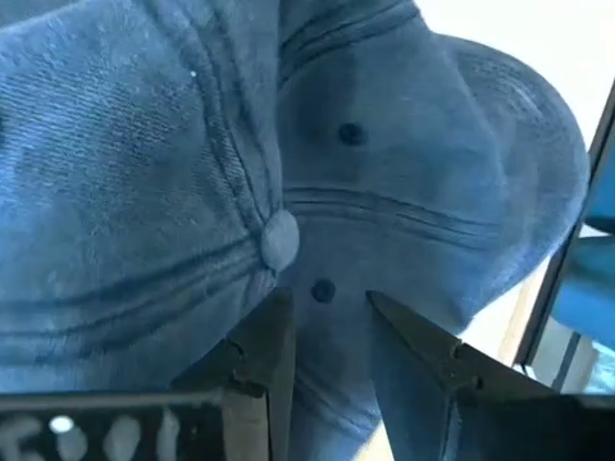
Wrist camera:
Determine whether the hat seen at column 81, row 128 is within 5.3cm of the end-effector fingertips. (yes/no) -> No.
